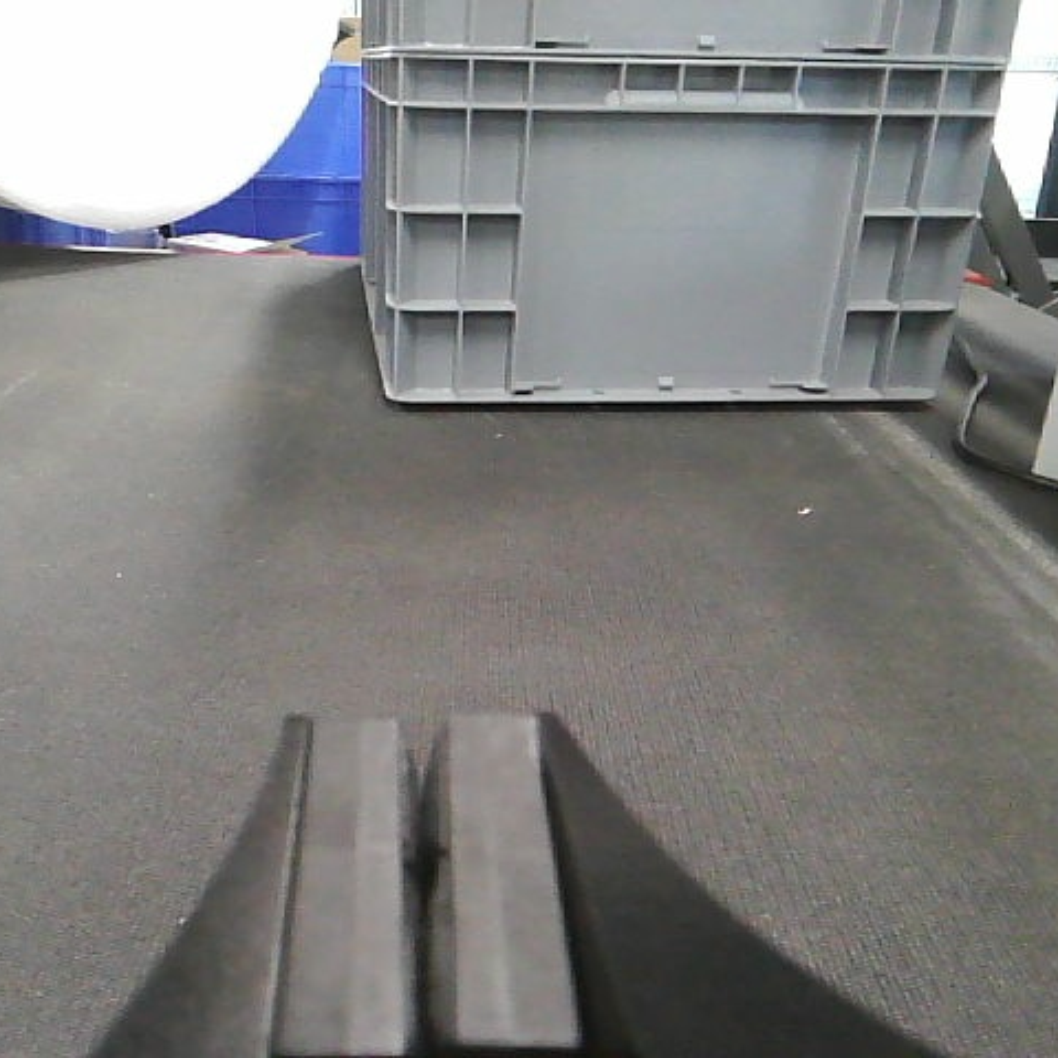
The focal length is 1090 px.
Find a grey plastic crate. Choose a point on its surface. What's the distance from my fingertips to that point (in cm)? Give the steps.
Where the fingertips would meet: at (409, 765), depth ≈ 12.0 cm
Grey plastic crate: at (598, 230), depth ≈ 72.4 cm
Forward = object depth − fingertip depth = 72.4 − 12.0 = 60.4 cm
Right of the fingertips ≈ 12.6 cm
Down from the fingertips ≈ -20.4 cm
Distance = √(forward² + right² + down²) = √(60.4² + 12.6² + (-20.4)²) = 65.0 cm
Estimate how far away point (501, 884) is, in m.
0.107
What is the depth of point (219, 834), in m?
0.350
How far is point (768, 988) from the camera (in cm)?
7.3
